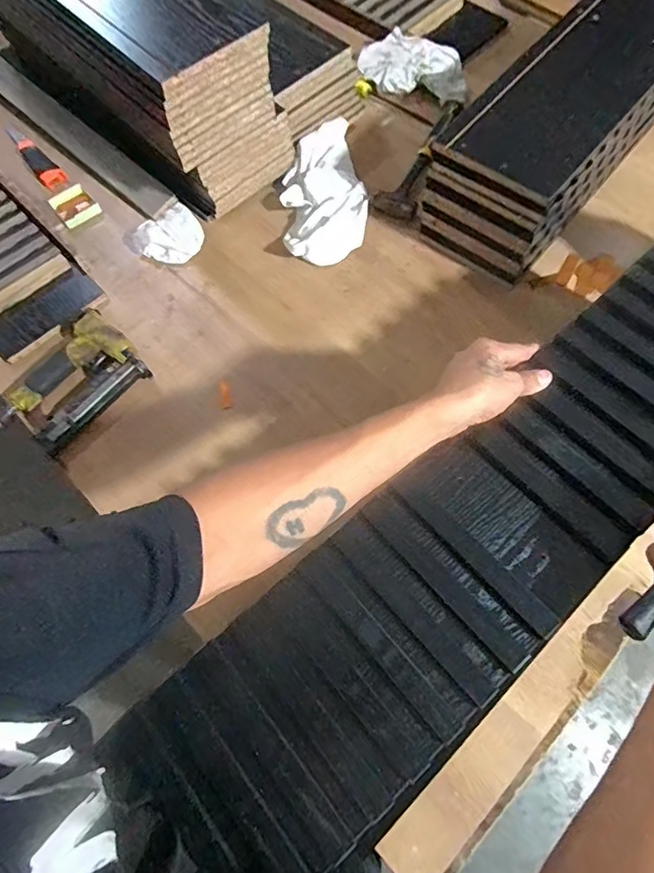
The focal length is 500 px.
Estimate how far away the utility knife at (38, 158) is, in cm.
92.3
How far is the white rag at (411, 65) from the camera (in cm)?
94.5
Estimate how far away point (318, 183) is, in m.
0.835
